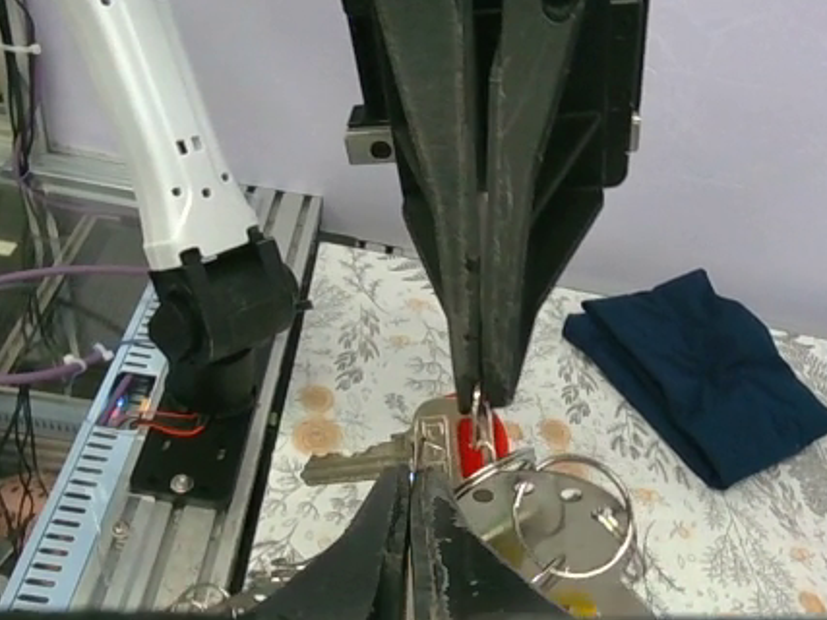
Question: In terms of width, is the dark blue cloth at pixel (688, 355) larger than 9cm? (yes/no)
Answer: yes

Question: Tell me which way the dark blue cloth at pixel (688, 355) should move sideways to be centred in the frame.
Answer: left

